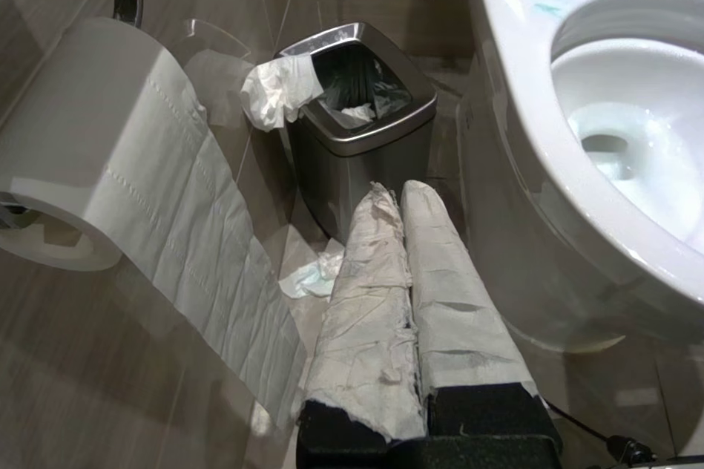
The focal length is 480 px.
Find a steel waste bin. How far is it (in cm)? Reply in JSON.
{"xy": [359, 133], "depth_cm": 63.2}
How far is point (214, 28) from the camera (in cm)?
52.5
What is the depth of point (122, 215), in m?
0.20
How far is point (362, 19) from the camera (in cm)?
112.6
